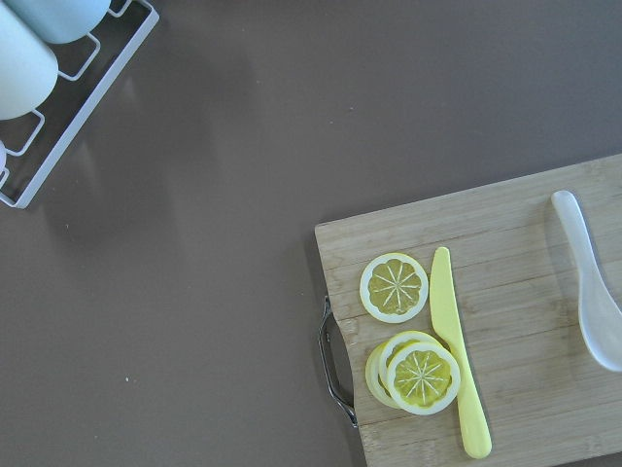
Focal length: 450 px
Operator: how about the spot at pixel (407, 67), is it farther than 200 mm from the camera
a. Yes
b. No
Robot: a
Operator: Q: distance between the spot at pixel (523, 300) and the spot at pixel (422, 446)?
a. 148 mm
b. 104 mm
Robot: a
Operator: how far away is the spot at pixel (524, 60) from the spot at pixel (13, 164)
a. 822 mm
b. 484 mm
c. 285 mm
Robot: b
